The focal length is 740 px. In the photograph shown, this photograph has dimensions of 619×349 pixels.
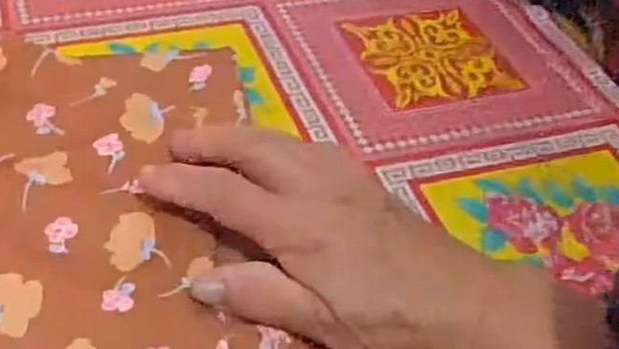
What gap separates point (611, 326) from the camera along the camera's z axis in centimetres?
27.1

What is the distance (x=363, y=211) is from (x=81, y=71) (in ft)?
0.555

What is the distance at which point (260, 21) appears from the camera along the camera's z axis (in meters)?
0.459

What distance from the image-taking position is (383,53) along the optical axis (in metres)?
0.456

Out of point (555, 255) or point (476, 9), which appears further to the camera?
point (476, 9)

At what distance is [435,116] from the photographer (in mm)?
425

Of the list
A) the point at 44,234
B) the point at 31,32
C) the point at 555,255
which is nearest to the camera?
the point at 44,234

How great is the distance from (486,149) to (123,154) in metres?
0.193

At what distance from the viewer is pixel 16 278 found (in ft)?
0.931

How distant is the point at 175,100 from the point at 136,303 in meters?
0.125

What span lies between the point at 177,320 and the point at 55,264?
0.193ft

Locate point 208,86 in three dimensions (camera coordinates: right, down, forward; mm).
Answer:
(-55, -47, 393)

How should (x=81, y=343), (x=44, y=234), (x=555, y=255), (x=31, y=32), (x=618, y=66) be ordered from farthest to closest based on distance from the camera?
(x=618, y=66)
(x=31, y=32)
(x=555, y=255)
(x=44, y=234)
(x=81, y=343)

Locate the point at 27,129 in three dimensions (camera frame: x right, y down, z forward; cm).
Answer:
(-14.1, -2.3, 35.3)

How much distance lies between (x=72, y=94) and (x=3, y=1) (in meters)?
0.117

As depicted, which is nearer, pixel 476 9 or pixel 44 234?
pixel 44 234

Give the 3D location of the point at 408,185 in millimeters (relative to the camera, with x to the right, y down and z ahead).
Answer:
(48, 6, 385)

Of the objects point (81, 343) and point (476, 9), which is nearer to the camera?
point (81, 343)

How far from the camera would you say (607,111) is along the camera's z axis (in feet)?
1.473

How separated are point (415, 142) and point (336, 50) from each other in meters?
0.081

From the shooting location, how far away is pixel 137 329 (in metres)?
0.279

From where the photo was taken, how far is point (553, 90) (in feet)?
1.495

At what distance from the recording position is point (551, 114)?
437mm
